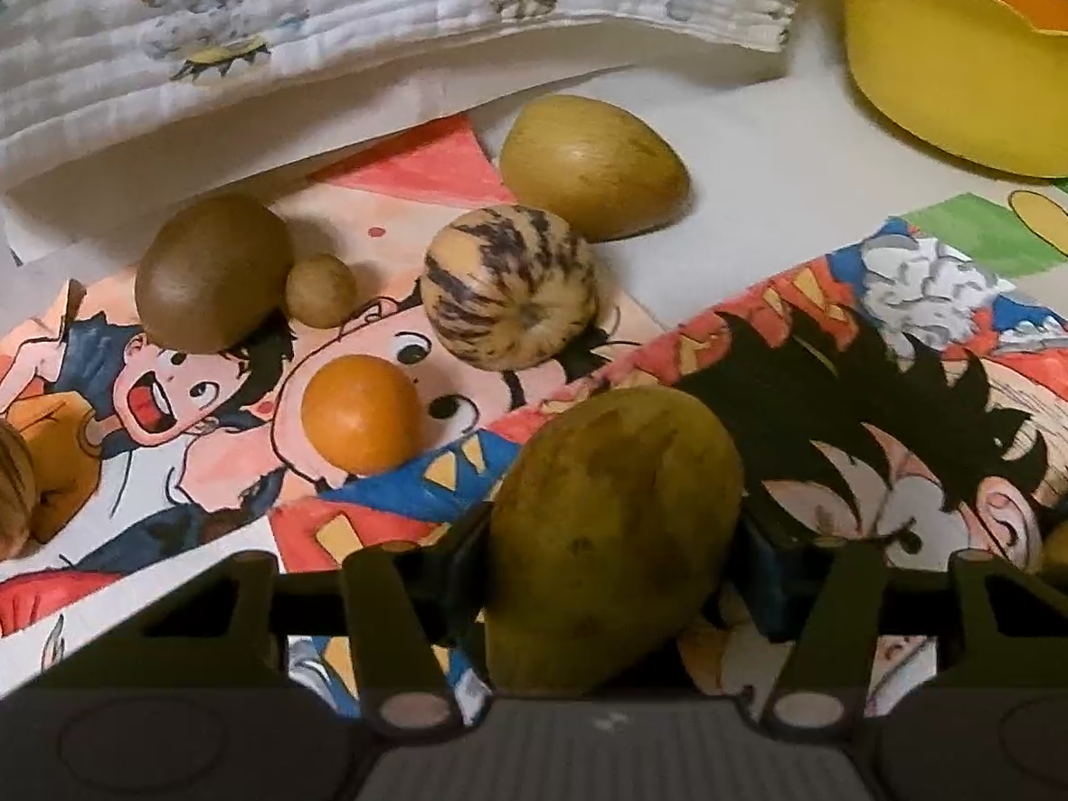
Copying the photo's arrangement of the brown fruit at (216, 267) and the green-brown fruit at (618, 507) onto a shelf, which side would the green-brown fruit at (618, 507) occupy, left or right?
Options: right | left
right
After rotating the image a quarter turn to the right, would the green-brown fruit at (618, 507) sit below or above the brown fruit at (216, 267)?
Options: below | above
below
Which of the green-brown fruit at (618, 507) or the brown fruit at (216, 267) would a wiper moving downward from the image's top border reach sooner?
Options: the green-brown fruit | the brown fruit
the brown fruit
